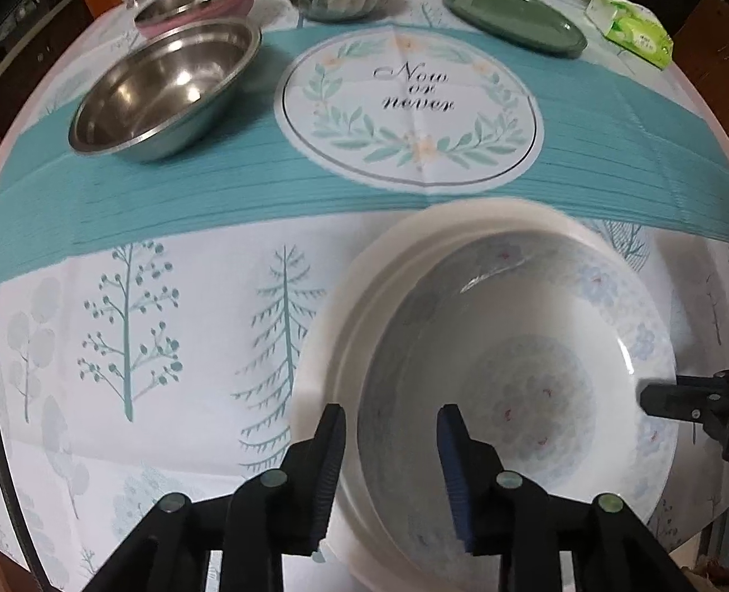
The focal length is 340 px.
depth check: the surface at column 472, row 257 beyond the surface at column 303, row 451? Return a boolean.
true
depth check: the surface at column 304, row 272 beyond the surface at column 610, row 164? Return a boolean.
false
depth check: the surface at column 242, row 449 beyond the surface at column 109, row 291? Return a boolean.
false
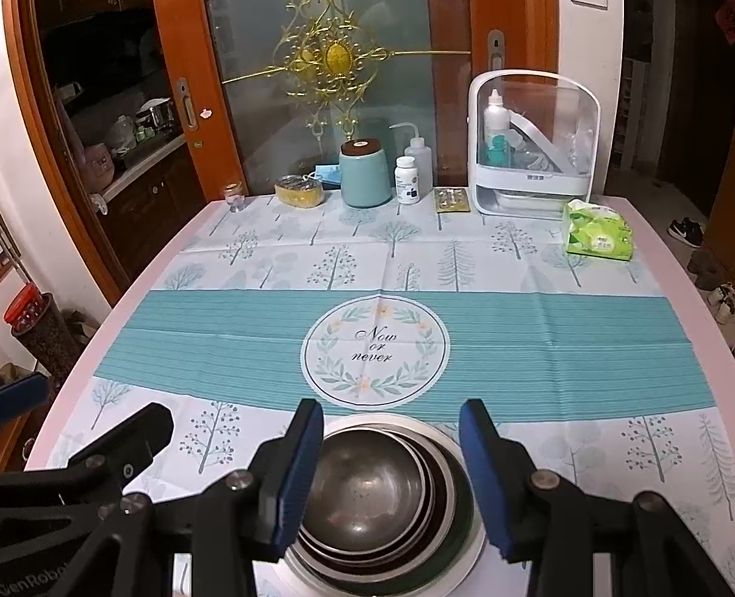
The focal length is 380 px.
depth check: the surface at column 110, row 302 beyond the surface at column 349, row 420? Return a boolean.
true
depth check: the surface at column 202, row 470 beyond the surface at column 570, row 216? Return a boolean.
false
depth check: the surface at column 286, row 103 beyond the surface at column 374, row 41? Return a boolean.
true
